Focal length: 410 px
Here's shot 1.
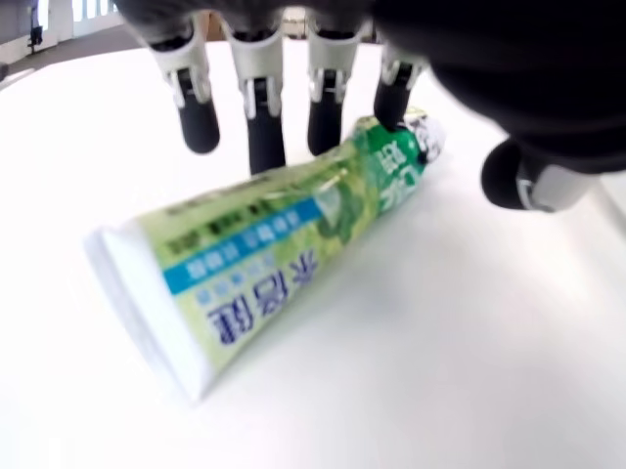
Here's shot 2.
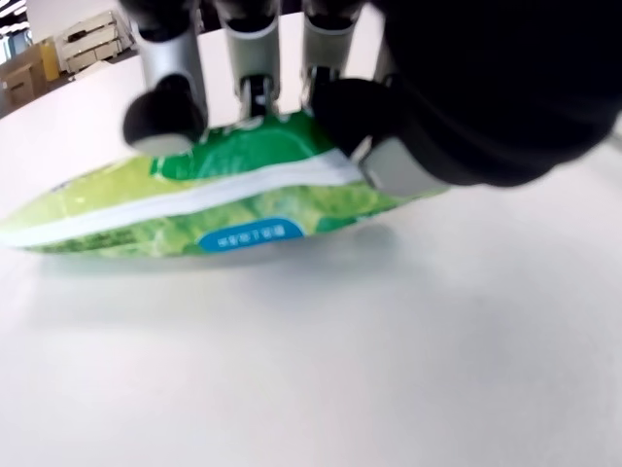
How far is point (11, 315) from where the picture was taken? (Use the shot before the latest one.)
approximately 13.7 cm
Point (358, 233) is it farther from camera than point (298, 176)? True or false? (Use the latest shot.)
true
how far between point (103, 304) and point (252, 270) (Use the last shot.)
approximately 5.2 cm
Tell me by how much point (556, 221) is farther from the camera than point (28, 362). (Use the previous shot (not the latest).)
approximately 8.2 cm
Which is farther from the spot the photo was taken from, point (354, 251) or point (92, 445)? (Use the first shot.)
point (354, 251)
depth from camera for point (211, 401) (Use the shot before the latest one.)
approximately 11.8 cm
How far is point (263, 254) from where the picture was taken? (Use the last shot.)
approximately 13.0 cm
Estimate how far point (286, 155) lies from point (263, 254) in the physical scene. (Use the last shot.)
approximately 3.6 cm
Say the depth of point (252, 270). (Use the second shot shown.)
approximately 12.5 cm
